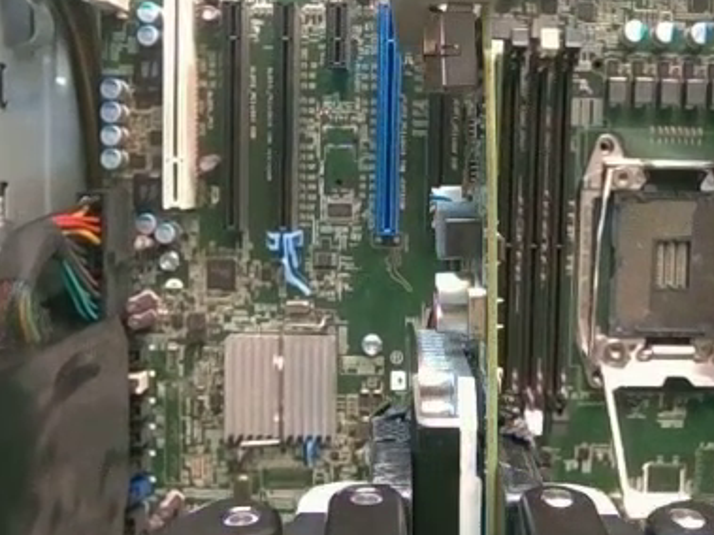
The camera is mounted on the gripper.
(1) Compare the green motherboard at column 321, row 300 with the gpu at column 453, row 394: which one is closer to the camera?
Solution: The gpu.
(2) Looking at this photo, what's the depth of point column 699, row 240?
Solution: Around 291 millimeters.
(3) Guess how far point column 349, row 268 is from the lens.
Solution: Around 303 millimeters.
(4) Say the depth of point column 345, row 332.
Solution: Around 307 millimeters.
